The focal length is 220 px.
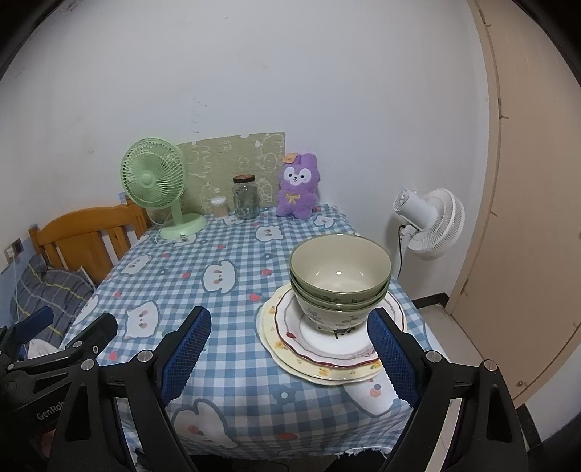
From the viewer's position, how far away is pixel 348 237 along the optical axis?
31.0 centimetres

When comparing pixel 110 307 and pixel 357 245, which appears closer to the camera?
pixel 357 245

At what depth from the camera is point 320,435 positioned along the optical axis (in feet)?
0.610

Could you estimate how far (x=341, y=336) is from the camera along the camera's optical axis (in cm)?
28.4

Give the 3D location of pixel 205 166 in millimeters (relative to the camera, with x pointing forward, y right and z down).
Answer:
(716, -293, -292)

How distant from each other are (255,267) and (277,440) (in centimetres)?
35.5

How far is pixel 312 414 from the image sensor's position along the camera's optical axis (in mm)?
209

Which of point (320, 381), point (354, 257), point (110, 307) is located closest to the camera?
point (320, 381)

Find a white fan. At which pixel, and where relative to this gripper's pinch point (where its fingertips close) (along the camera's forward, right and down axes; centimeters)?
(432, 222), offset (55.4, 51.8, -13.5)

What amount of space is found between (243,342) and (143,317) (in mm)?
210

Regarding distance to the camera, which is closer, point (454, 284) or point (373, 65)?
point (373, 65)

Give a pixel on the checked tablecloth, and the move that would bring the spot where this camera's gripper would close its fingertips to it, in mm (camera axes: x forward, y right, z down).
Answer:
(225, 305), offset (255, -115, 65)

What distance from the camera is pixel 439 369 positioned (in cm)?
6.2

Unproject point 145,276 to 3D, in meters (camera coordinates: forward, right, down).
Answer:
(0.464, -0.349, 0.067)

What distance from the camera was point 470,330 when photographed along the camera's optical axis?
95.7cm

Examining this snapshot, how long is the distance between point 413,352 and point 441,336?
1.374 m

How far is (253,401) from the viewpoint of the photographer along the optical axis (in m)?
0.228

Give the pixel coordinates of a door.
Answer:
[527,182]

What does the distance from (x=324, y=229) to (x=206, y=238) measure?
34.8cm

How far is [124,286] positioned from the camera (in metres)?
0.424
